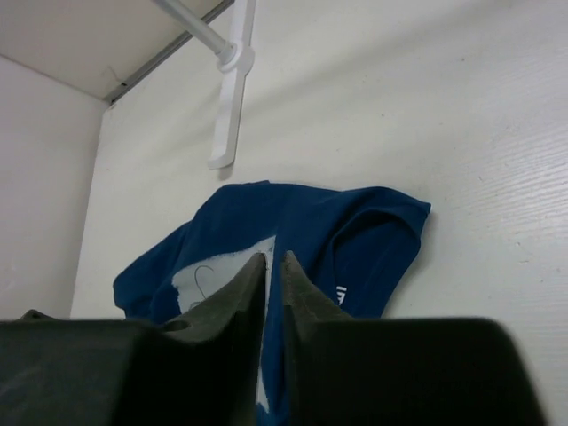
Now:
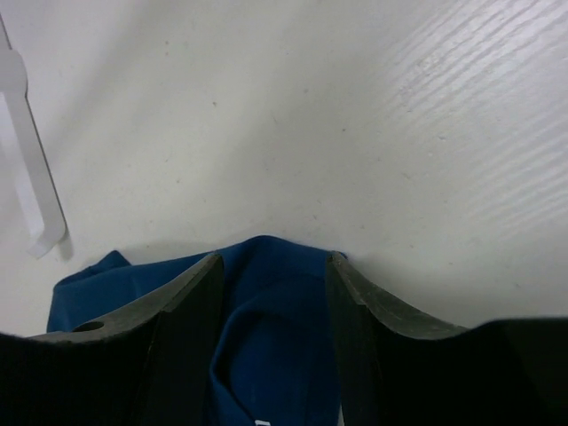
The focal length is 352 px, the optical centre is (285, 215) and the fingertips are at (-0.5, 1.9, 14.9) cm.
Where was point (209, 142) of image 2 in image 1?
[369, 134]
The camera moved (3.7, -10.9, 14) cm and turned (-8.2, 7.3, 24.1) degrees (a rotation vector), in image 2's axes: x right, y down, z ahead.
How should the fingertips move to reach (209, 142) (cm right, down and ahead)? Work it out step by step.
Same point in image 1: (369, 134)
Lens distortion: small
Without the rotation = (369, 134) rotated by (8.2, -7.3, -24.1) degrees = (275, 63)
Parallax in y = 63 − 142 = -79 px
Pixels from centre = 63 − 215 = -152 px
Depth = (focal length × move down − pixels from centre × move ahead) ÷ parallax = (352 × (-10.9) − (-152) × 14) ÷ (-79) = (-3836.8 − (-2128)) ÷ (-79) = -1708.8 ÷ (-79) = 21.6 cm
Right of the camera = (x − centre x) × depth ÷ focal length = (209 − 285) × 21.6 ÷ 352 = -4.7 cm
Down from the camera = (y − centre y) × depth ÷ focal length = (142 − 215) × 21.6 ÷ 352 = -4.5 cm
From the fingertips = (right, down, depth) − fingertips = (-4.7, -4.5, 21.6) − (-0.5, 1.9, 14.9) = (-4.2, -6.4, 6.7) cm
If I closed now, would that point be between the fingertips? no
